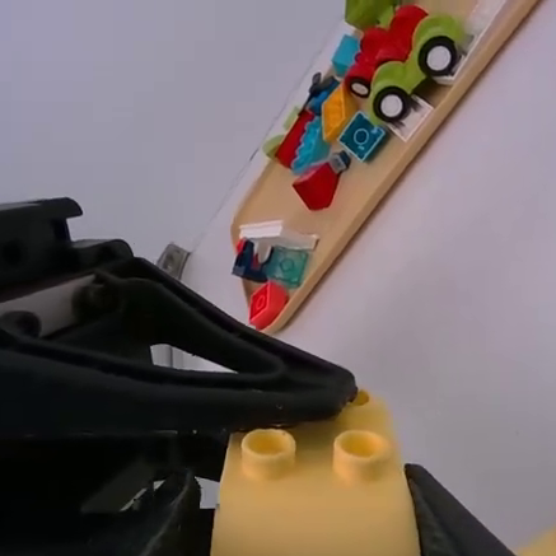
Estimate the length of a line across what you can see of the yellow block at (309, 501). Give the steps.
Actual span: about 3.0 cm
Edges: (219, 501), (410, 501)
Apparent span = 410 - 219 = 191 px
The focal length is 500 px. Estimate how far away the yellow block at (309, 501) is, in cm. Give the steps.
Distance from the camera = focal length * actual span / apparent span = 500 * 3.0 / 191 = 7.9 cm
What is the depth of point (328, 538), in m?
0.073
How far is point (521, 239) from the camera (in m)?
0.279
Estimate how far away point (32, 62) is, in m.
0.665
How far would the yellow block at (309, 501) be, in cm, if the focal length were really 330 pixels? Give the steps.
Distance from the camera = focal length * actual span / apparent span = 330 * 3.0 / 191 = 5.2 cm
